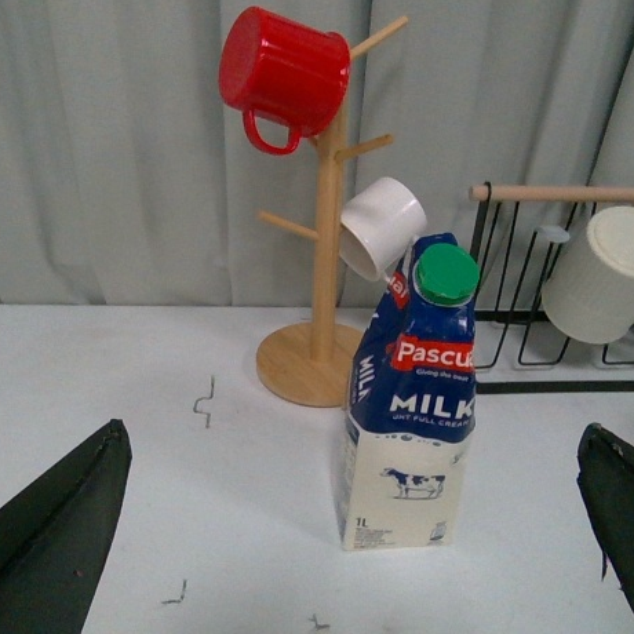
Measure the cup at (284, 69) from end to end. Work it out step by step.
Actual size ≈ 8.4 cm
Edges: (258, 147), (300, 23)
Apparent size = √((300 - 258)² + (147 - 23)²) = 131 px
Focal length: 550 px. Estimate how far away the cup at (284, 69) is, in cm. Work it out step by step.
Distance from the camera = focal length · actual size / apparent size = 550 · 8.4 / 131 = 35.3 cm
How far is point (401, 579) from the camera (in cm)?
35.2
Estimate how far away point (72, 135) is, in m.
0.494
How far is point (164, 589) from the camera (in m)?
0.344
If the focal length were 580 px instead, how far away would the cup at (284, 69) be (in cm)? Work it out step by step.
Distance from the camera = focal length · actual size / apparent size = 580 · 8.4 / 131 = 37.2 cm
